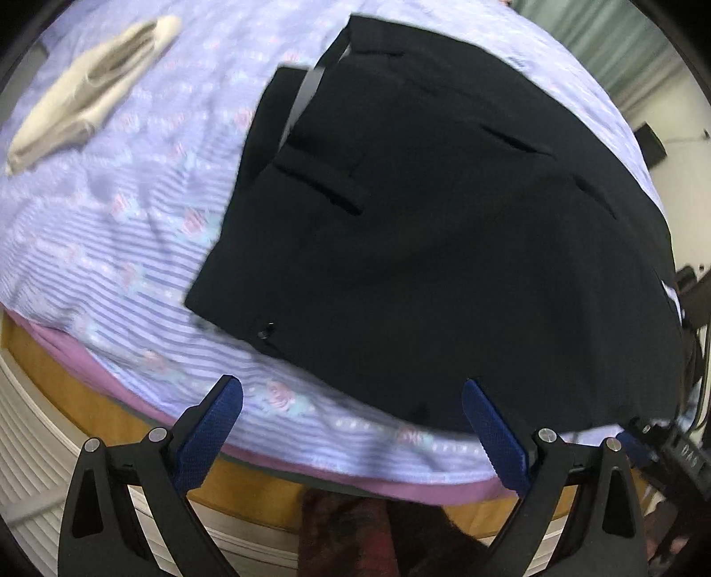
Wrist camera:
> Compute the norm of the vector from the point at column 380, row 163 to the black dress pants at column 444, row 231.
[A] 101 mm
[B] 51 mm
B
> Is it the case that the point at column 497, row 122 is closer to the camera than the black dress pants at column 444, row 231?
[A] No
[B] Yes
A
> I want to know how far the point at column 369, row 71 is from the camera.
[A] 178 mm
[B] 117 mm
[C] 76 mm
B
> Tell me how far into the scene the lavender striped floral bedsheet at column 133, row 231 sits, measured from the camera.
[A] 147 mm
[B] 54 mm
[C] 89 mm
A
> Is the point at column 380, row 163 nearer than 200 mm to the camera or not?
[A] No
[B] Yes
B
> distance from camera to the point at column 288, row 440?
[A] 152 mm
[B] 284 mm
[C] 533 mm
A
> Is the point at column 383, row 441 nearer than 100 mm to the camera or not?
[A] Yes
[B] No
B
